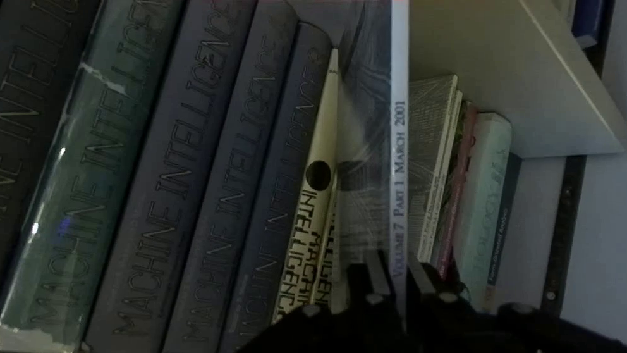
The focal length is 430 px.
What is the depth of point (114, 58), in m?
0.23
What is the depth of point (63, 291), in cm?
22.3
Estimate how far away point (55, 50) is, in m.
0.22
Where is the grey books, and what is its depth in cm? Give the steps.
Location: (179, 190)
Edges: (138, 165), (205, 185)
Size in pixels = sqrt((205 - 138)^2 + (185 - 165)^2) = 70 px
Actual size ≈ 4.1 cm
Distance = focal length * actual size / size in pixels = 430 * 4.1 / 70 = 25.2 cm
